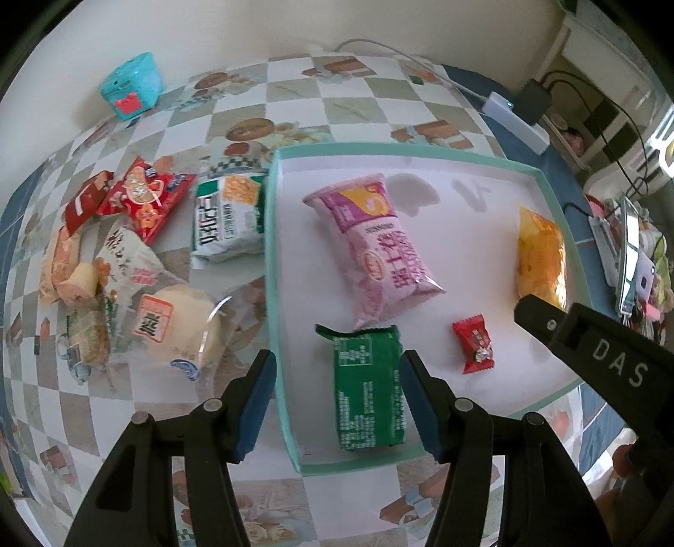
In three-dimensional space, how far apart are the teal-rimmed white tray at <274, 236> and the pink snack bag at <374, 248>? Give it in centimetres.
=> 7.0 centimetres
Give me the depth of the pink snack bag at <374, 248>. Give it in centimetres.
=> 15.0 centimetres
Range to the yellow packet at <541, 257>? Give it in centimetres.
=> 16.4 centimetres
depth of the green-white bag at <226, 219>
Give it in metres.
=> 0.168 metres
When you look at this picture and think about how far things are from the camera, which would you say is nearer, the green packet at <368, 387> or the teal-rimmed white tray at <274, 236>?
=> the green packet
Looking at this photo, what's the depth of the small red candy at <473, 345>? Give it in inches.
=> 6.3 inches
